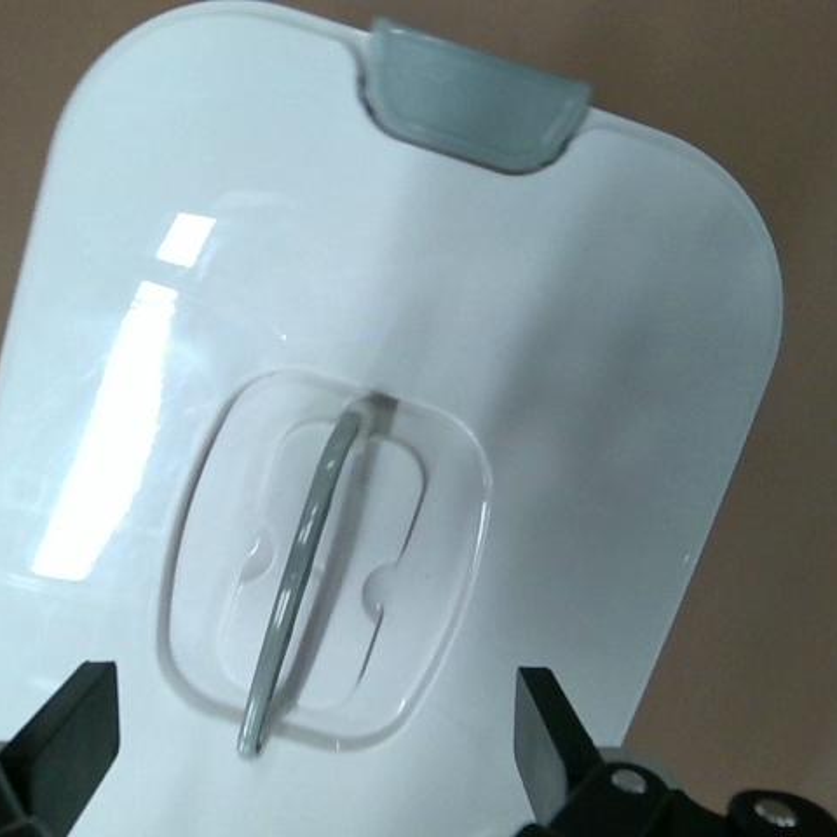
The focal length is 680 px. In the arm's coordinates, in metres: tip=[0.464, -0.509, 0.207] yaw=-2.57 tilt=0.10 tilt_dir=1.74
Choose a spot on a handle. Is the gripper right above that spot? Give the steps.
Handle: pixel (318, 501)
Going straight down, the gripper lands at: (340, 561)
Offset right in the picture ≈ -0.007 m
Offset up in the picture ≈ 0.025 m
Picture right, in the arm's axes = (cos(yaw), sin(yaw)) = (cos(-2.57), sin(-2.57)) = (-0.841, -0.541)
Picture up, in the arm's axes = (-sin(yaw), cos(yaw)) = (0.541, -0.841)
Move = offset right × picture right + offset up × picture up = -0.007 × (-0.841, -0.541) + 0.025 × (0.541, -0.841) = (0.019, -0.017) m
New position = tip + move = (0.464, -0.509) + (0.019, -0.017) = (0.483, -0.526) m
Distance to move = √(0.019² + (-0.017)²) = 0.025 m
Lined up (within 0.02 m)? 0.025 ≥ 0.02, so no
